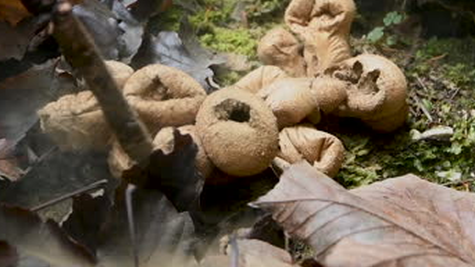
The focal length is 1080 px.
I'd like to know the width of the mushroom cap at pixel column 238, row 131.
a. 4.9 cm
b. 3.2 cm
c. 1.3 cm
d. 2.0 cm
b
The bare stick branch at pixel column 71, row 195 or the tan mushroom at pixel column 322, row 25, farther from camera?
a. the bare stick branch
b. the tan mushroom
b
What's the span of the cluster of puffball mushrooms along its longest direction?
a. 22.1 cm
b. 7.3 cm
c. 38.6 cm
d. 12.7 cm
d
